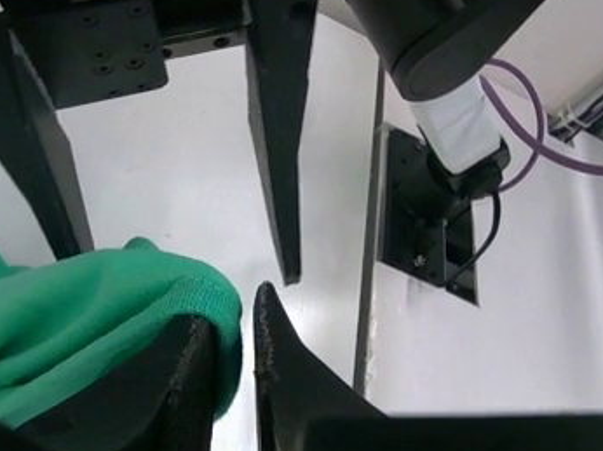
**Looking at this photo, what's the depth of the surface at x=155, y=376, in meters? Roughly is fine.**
Approx. 0.09 m.

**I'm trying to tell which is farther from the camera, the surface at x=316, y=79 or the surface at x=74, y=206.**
The surface at x=316, y=79.

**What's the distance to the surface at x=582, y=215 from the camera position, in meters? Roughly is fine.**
Approx. 0.93 m.

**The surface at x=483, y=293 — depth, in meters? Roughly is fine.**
Approx. 0.75 m.

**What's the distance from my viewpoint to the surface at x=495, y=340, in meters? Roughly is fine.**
Approx. 0.72 m.

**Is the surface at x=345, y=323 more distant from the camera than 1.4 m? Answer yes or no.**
No.

